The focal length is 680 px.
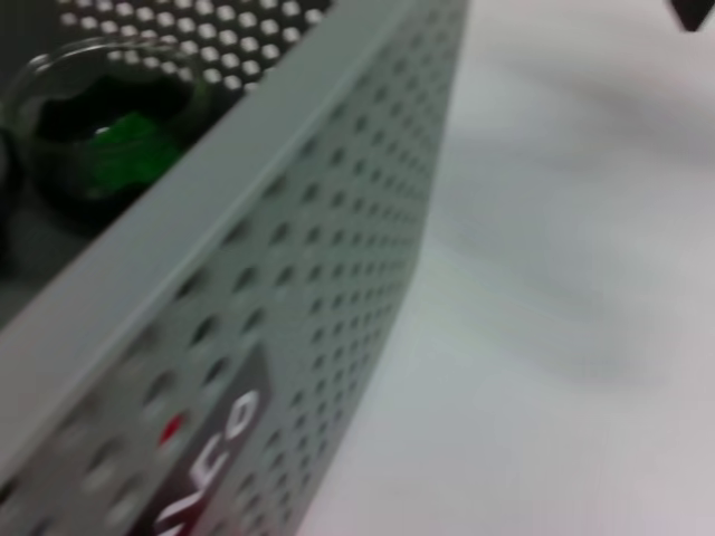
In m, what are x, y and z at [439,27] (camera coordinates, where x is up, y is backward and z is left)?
(0.058, -0.161, -0.021)

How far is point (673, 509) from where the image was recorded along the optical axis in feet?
0.693

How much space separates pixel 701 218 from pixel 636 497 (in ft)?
0.449

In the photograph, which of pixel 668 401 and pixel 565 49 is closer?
pixel 668 401

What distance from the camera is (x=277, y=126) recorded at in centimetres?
8.3

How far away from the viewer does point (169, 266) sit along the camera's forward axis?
6.9cm

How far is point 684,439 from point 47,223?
0.250m

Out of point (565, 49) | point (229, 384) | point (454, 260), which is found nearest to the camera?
point (229, 384)

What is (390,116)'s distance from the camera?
144mm

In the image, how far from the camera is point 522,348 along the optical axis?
24.8 cm

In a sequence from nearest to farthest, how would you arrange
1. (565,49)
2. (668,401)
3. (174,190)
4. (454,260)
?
1. (174,190)
2. (668,401)
3. (454,260)
4. (565,49)

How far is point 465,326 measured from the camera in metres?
0.254

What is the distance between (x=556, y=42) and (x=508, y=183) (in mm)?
124

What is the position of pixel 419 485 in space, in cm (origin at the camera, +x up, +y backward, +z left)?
(-6.7, -21.5, -2.2)

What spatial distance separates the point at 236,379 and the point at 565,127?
26.9 cm

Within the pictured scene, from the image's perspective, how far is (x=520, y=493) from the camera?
0.214 meters

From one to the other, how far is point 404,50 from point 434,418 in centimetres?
13.2

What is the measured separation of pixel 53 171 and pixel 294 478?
5.93 inches

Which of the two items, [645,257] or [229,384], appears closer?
[229,384]

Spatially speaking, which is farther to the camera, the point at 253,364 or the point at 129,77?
the point at 129,77

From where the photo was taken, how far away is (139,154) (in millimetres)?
245

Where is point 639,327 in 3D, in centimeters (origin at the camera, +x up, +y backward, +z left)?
(-2.1, -25.5, -10.8)

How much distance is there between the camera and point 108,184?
0.822 feet
